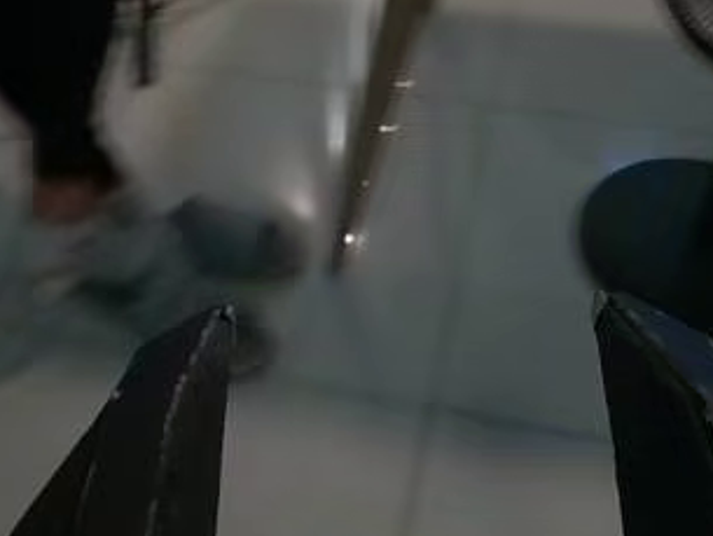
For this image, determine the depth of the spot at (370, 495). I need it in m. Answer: 0.932 m
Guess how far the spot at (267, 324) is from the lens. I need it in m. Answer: 1.076 m
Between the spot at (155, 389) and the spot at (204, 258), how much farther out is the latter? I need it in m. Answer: 1.009 m
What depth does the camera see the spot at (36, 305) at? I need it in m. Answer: 1.098 m
